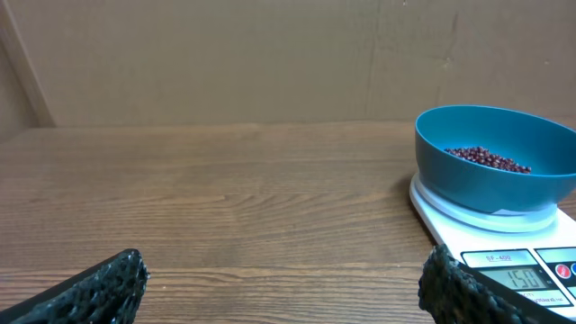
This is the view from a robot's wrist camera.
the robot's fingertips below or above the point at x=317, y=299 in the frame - Above.
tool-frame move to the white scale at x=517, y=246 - Right 222 mm; down 124 mm; forward 147 mm.
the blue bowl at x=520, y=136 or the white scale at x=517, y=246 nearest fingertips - The white scale.
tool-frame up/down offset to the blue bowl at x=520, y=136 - Down 57 mm.
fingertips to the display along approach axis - 114 mm.
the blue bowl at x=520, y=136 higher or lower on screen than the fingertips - Higher.
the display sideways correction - Right 203 mm.
